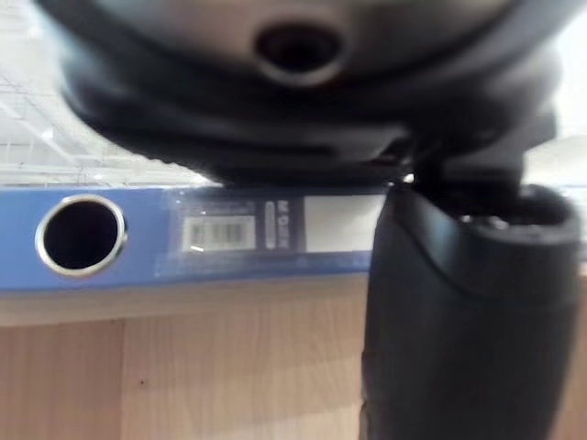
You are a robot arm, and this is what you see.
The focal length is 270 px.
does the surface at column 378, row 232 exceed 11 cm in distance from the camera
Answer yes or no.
No.
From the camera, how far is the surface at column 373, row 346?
Approx. 6.7 cm.
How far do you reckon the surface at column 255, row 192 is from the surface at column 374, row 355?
Approx. 5.0 cm.
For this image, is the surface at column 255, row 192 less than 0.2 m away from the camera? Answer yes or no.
Yes.
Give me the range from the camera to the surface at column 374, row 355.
Approx. 6.5 cm.
